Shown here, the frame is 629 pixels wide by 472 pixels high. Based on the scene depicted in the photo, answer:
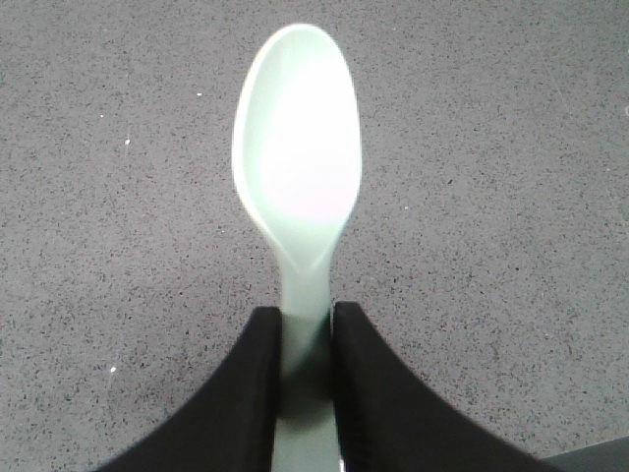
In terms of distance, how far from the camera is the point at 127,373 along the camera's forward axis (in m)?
0.380

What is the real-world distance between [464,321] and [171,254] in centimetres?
25.7

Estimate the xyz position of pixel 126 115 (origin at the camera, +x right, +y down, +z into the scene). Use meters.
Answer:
(-0.170, -0.096, 0.469)

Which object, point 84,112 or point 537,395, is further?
point 84,112

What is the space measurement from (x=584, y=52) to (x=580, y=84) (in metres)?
0.047

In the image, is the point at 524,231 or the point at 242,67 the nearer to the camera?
the point at 524,231

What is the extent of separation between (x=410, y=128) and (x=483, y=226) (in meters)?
0.121

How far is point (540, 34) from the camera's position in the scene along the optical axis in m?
0.555

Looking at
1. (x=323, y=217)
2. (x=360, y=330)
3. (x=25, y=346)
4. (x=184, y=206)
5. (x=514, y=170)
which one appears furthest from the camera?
(x=514, y=170)

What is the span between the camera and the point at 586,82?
533 mm

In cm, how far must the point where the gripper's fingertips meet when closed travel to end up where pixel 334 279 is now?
30.4

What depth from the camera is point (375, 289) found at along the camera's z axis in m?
0.423

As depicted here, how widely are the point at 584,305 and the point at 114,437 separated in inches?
15.78

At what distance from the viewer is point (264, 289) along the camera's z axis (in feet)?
1.360

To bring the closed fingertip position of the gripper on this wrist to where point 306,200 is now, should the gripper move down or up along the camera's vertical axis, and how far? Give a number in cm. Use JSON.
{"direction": "up", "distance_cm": 3.4}

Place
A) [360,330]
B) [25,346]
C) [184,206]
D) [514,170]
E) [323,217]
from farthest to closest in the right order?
[514,170]
[184,206]
[25,346]
[323,217]
[360,330]

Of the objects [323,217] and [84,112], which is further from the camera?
[84,112]

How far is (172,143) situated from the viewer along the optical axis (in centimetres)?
46.1

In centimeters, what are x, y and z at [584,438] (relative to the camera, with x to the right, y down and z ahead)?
(22.2, 17.6, 38.9)

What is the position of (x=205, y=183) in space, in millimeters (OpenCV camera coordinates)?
(-90, -30, 448)

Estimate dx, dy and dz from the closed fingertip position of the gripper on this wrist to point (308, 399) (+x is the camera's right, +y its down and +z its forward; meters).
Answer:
(0.001, 0.011, -0.012)

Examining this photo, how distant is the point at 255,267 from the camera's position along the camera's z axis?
1.381 feet

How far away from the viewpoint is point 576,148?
497 mm

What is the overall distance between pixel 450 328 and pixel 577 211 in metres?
0.177

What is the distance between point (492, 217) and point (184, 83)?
1.075 ft

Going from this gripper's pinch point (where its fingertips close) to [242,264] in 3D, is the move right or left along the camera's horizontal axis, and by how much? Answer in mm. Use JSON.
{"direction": "left", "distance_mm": 54}

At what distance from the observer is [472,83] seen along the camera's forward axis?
52.0 centimetres
